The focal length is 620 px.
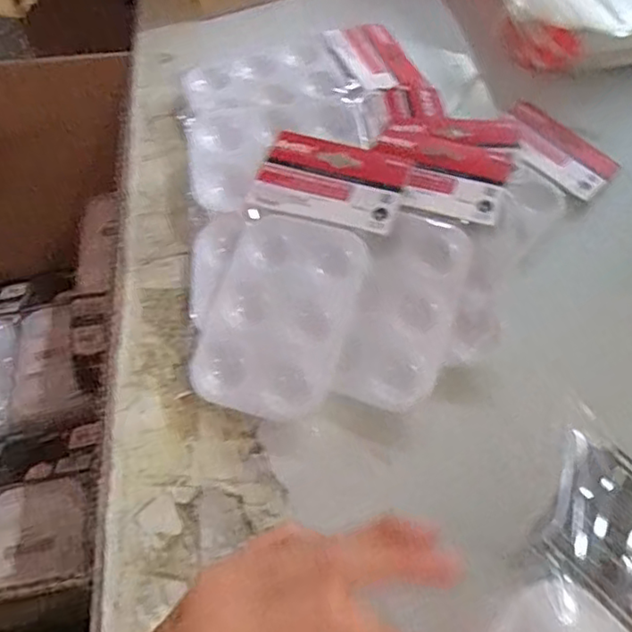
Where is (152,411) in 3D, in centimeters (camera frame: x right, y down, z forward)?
(-9.5, 5.5, 40.5)

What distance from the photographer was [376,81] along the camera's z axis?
0.516m

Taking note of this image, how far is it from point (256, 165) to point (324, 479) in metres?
0.212

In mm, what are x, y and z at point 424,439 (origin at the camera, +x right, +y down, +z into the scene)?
(66, 73, 378)

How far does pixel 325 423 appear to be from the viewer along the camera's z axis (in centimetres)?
38.2

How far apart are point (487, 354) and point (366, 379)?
0.257 ft

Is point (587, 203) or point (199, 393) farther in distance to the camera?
point (587, 203)

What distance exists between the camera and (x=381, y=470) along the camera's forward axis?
0.374m

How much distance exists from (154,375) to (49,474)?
32.9cm

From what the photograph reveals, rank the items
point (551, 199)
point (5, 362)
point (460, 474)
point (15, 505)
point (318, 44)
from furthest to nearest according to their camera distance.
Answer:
point (5, 362)
point (15, 505)
point (318, 44)
point (551, 199)
point (460, 474)

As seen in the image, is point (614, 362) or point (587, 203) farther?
point (587, 203)

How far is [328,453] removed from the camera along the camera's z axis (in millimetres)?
377

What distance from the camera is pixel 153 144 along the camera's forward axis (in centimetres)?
52.0

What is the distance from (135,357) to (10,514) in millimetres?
339

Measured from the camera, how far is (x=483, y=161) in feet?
1.369

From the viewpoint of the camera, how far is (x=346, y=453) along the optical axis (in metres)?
0.377

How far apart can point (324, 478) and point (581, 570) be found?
0.161 meters

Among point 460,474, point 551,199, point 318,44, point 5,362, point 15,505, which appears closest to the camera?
point 460,474

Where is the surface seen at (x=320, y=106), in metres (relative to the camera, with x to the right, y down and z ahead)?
(0.005, -0.163, 0.473)

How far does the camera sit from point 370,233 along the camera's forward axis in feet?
1.316

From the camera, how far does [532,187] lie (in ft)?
1.384

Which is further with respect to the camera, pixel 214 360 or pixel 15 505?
pixel 15 505

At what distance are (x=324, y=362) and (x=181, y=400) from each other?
90 mm
